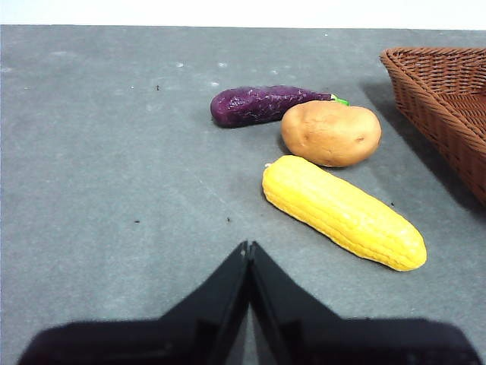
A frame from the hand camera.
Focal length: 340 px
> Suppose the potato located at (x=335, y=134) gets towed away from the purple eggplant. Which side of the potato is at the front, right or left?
right
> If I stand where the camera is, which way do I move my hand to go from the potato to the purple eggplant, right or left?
left
